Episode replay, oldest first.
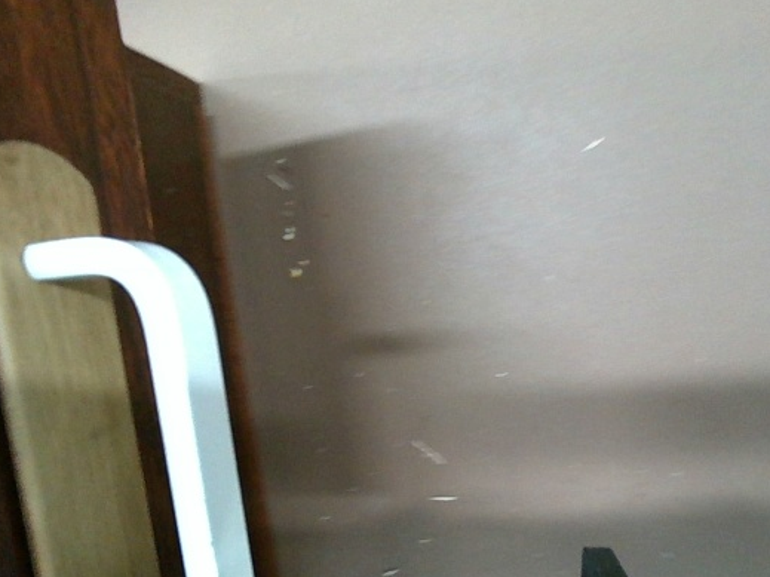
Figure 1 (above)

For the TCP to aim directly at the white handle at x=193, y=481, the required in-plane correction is 4cm left and 4cm up.
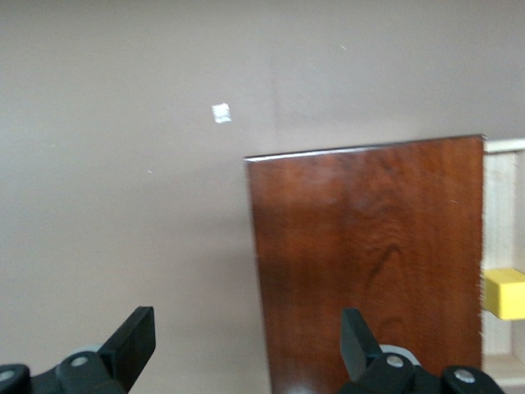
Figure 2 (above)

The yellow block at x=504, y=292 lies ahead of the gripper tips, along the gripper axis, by 24cm.
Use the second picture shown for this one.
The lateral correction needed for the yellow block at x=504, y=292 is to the right.
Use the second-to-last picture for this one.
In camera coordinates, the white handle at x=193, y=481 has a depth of 12cm.
